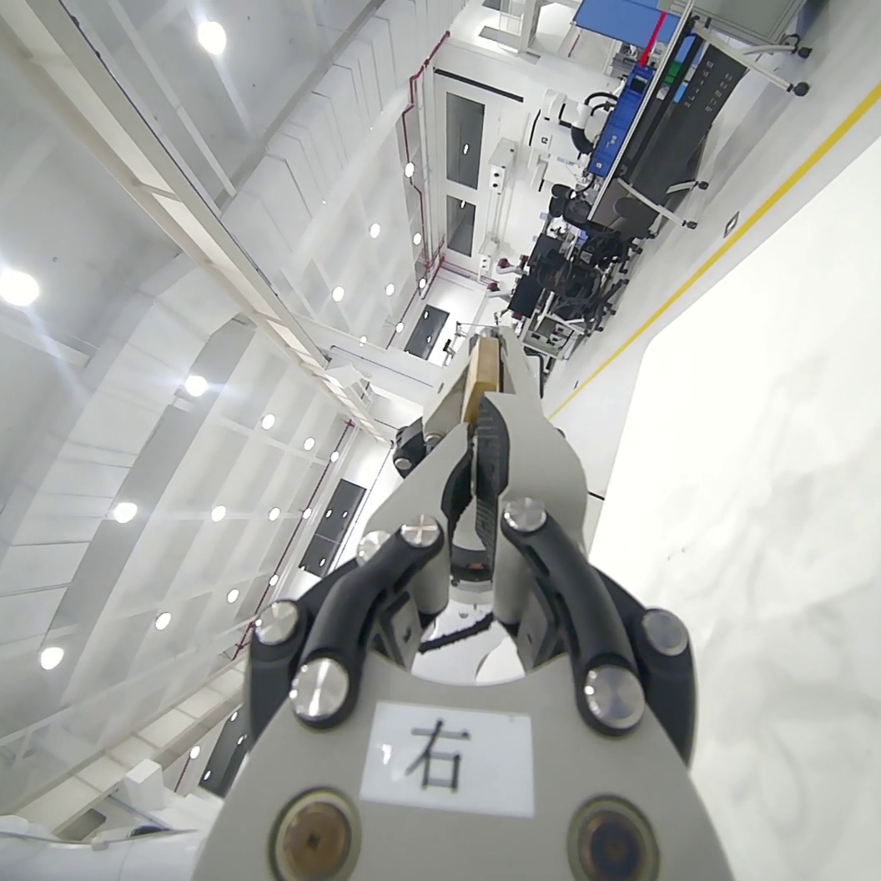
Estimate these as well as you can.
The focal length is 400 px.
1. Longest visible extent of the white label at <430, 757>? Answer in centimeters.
About 2.2 centimeters.
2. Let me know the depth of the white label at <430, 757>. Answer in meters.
About 0.051 meters.
